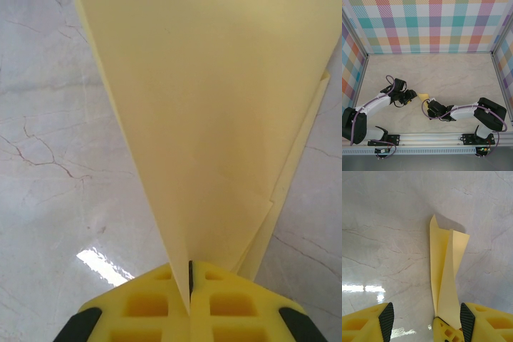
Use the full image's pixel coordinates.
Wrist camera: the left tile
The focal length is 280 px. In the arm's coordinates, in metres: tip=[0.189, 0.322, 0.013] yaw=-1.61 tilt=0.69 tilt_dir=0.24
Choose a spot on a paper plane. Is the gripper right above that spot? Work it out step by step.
Paper plane: pixel (210, 128)
Spot straight below the gripper: (192, 275)
Gap right in the image: about 0.008 m
Gap up in the image: about 0.052 m
Image right, in the arm's axes = (cos(yaw), sin(yaw)) = (cos(-1.61), sin(-1.61)) = (-0.039, -0.999)
Image up, in the arm's axes = (-sin(yaw), cos(yaw)) = (0.999, -0.039)
Move = gap right * image right + gap up * image up = 0.008 * (-0.039, -0.999) + 0.052 * (0.999, -0.039) = (0.052, -0.010) m
Goal = tip + move = (0.189, 0.322) + (0.052, -0.010) = (0.241, 0.312) m
Distance to move = sqrt(0.052^2 + (-0.010)^2) = 0.053 m
Lined up (within 0.02 m)? 0.053 >= 0.02, so no
